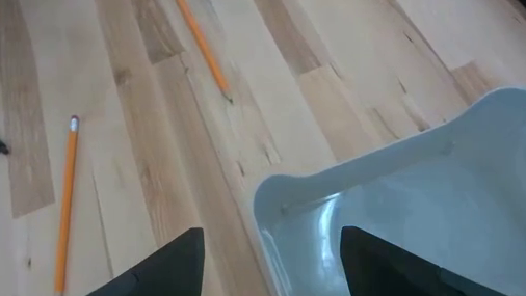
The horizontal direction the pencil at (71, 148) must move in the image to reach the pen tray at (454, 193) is right.
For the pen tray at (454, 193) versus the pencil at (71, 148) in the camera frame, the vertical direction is down.
